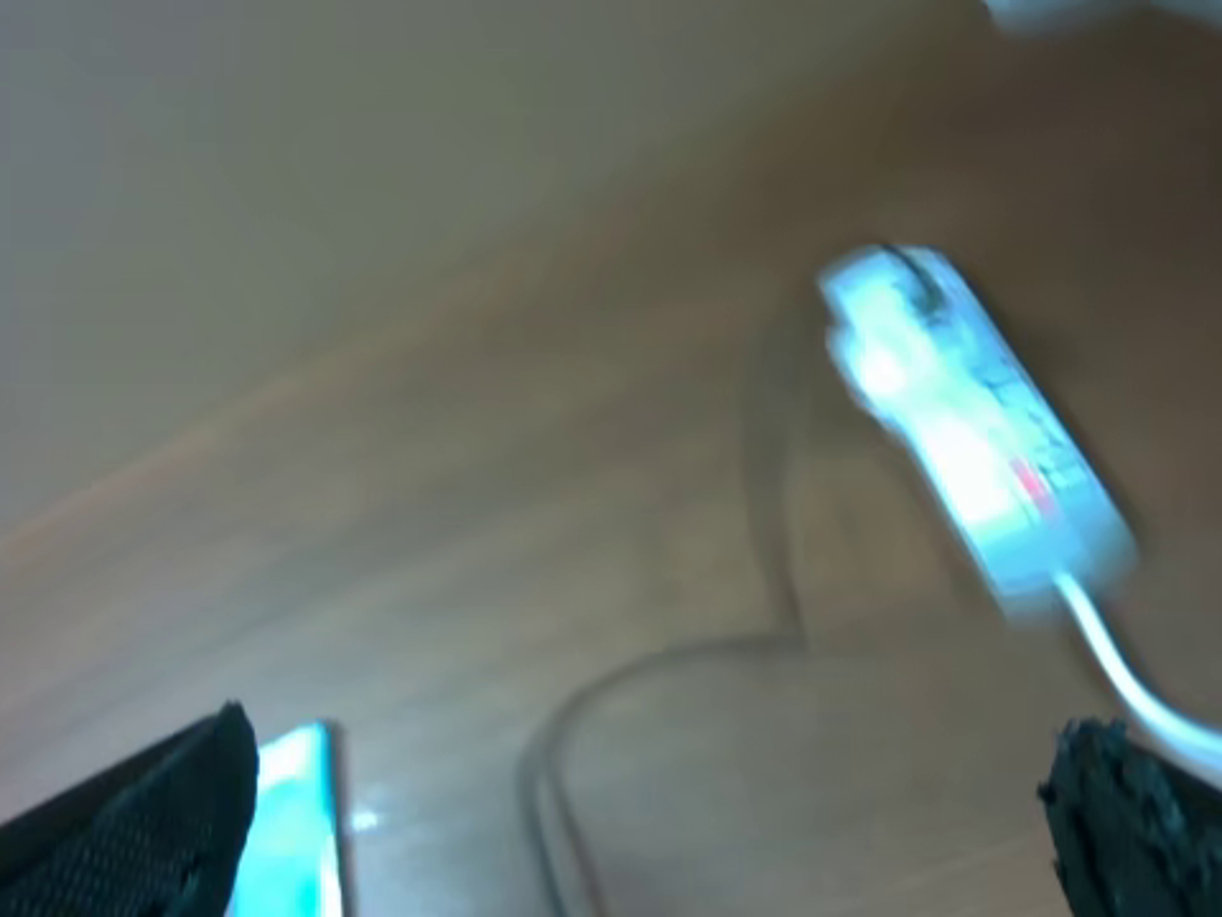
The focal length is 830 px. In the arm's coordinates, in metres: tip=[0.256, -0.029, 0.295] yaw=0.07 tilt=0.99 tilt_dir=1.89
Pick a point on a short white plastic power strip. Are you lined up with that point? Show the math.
Short white plastic power strip: at (935, 378)
Where the gripper would land if lowered straight down: (916, 880)
Error right in the picture ≈ 0.044 m
Error up in the picture ≈ 0.216 m
Picture right, in the arm's axes = (cos(yaw), sin(yaw)) = (cos(0.07), sin(0.07)) = (0.998, 0.070)
Picture up, in the arm's axes = (-sin(yaw), cos(yaw)) = (-0.070, 0.998)
Move = error right * picture right + error up * picture up = 0.044 * (0.998, 0.070) + 0.216 * (-0.070, 0.998) = (0.029, 0.219) m
Target = tip + move = (0.256, -0.029) + (0.029, 0.219) = (0.285, 0.190) m
Distance to move = sqrt(0.029^2 + 0.219^2) = 0.221 m
Lined up (within 0.02 m)? 0.221 >= 0.02, so no
